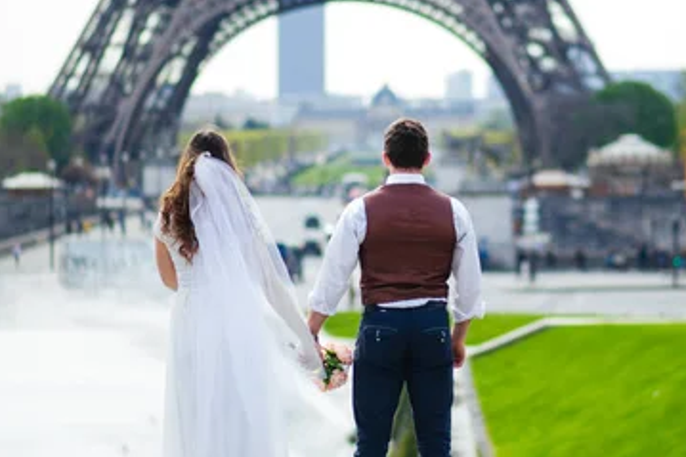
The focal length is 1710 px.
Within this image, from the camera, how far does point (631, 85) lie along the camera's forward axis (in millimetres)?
78570

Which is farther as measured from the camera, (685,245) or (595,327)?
(685,245)

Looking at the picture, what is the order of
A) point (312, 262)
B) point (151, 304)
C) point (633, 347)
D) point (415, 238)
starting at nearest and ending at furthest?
1. point (415, 238)
2. point (633, 347)
3. point (151, 304)
4. point (312, 262)

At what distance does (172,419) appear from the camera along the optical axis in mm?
7686

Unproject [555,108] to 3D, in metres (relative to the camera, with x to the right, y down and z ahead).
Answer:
(8.22, -4.66, 66.01)

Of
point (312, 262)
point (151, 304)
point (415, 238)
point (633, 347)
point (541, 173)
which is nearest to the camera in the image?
point (415, 238)

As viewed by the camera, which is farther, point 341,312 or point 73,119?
point 73,119

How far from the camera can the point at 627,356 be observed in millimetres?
21368

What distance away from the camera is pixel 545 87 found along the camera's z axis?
217 ft

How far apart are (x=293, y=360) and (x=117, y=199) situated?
61175 mm

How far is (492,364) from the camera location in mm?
24656

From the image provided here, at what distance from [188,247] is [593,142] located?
2577 inches

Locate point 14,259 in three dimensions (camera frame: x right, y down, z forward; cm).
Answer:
(-949, 88, 4979)

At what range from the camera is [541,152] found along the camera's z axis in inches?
2728

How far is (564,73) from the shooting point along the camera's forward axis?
2585 inches

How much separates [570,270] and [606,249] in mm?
8290

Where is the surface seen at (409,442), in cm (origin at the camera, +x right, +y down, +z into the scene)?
(57, 183, 1468)

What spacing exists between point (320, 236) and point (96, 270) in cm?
3167

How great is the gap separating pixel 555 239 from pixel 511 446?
141 feet

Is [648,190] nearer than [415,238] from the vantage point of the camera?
No

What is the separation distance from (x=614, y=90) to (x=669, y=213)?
44.3ft

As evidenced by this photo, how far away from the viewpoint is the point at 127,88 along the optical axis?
67.9 metres

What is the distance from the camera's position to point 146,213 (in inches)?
2498
